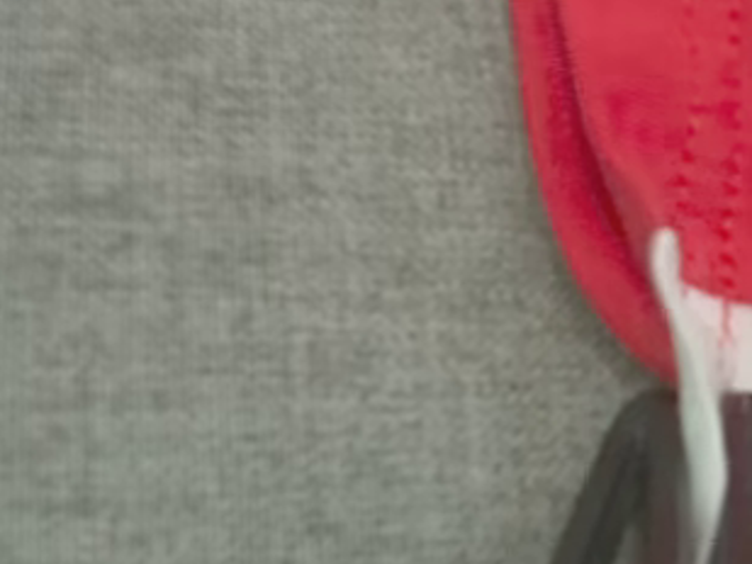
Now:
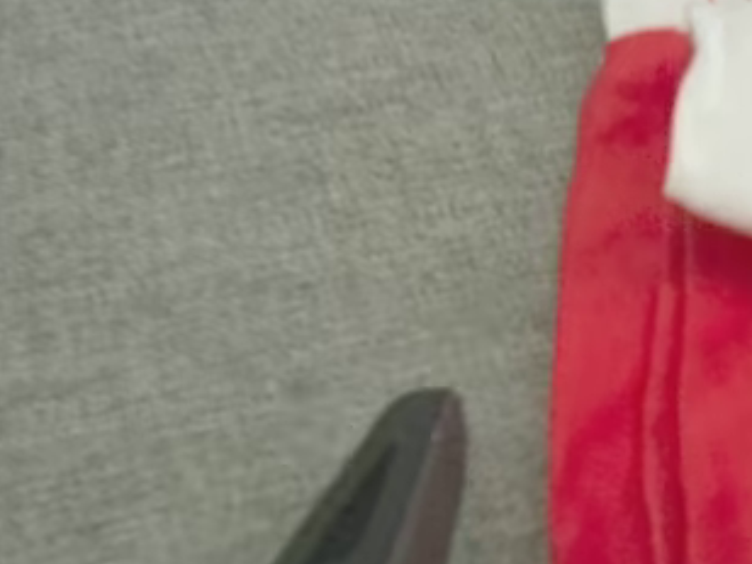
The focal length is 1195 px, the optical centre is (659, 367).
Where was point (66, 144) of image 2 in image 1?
out of view
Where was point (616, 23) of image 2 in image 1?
out of view
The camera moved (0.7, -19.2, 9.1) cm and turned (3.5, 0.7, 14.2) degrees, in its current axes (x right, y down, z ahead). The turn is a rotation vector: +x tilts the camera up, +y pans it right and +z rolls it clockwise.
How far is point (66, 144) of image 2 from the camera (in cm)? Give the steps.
In image 1: out of view, so can't triangulate
Depth by eye ≈ 12.8 cm
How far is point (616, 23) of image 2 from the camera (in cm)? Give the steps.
In image 1: out of view, so can't triangulate
Depth by eye ≈ 13.7 cm
